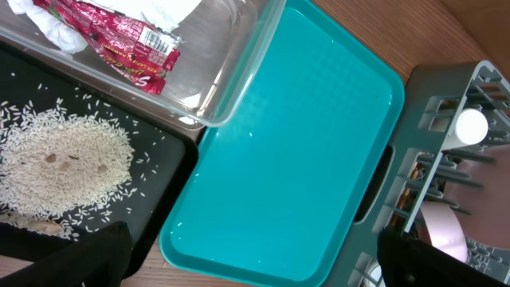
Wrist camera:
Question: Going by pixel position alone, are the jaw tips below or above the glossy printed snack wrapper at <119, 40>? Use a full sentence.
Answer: The jaw tips appear below the glossy printed snack wrapper at <119, 40> in the photo.

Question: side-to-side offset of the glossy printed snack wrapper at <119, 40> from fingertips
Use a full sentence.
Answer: The left-right offset of the glossy printed snack wrapper at <119, 40> with respect to the end effector is 14.0 cm left.

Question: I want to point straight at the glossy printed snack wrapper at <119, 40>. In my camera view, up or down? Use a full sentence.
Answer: In the wrist camera frame, the gripper points at the glossy printed snack wrapper at <119, 40> by going up.

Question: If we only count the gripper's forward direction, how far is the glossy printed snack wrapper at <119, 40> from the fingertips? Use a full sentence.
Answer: In the gripper's forward direction, the gap from the tips to the glossy printed snack wrapper at <119, 40> measures 21.2 cm.

